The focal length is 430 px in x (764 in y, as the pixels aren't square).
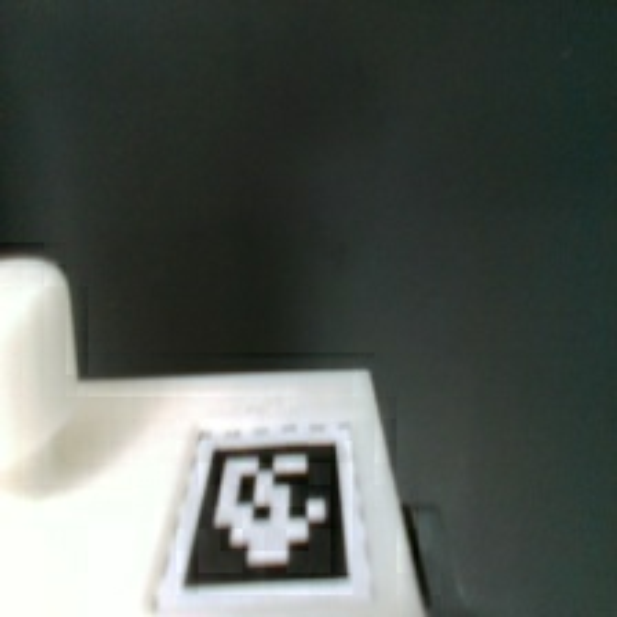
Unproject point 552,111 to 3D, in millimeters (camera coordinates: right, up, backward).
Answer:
(71, 32, -129)

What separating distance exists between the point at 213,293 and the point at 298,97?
0.139 feet

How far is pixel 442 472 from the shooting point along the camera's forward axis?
14.9cm

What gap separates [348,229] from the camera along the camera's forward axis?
0.133 metres

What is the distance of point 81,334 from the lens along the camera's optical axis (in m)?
0.135

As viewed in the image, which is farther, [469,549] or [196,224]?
[469,549]

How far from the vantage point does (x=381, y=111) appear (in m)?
0.127

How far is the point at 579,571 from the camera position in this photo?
0.523 feet

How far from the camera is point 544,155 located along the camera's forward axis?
0.131 meters

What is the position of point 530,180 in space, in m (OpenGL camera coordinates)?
(0.066, 0.021, -0.133)

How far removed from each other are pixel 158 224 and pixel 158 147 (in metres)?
0.013

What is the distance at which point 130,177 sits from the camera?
12.7 cm

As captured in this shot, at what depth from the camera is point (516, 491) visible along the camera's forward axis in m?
0.152

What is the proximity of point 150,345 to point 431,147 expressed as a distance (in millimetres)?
92

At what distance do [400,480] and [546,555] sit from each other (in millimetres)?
57

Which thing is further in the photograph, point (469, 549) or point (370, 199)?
point (469, 549)

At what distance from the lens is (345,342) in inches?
5.48

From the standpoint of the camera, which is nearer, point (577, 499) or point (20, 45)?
point (20, 45)

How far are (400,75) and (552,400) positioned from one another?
0.265 feet

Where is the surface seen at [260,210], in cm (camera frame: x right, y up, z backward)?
(-1.6, 1.6, -13.0)

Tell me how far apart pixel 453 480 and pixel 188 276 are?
96 millimetres
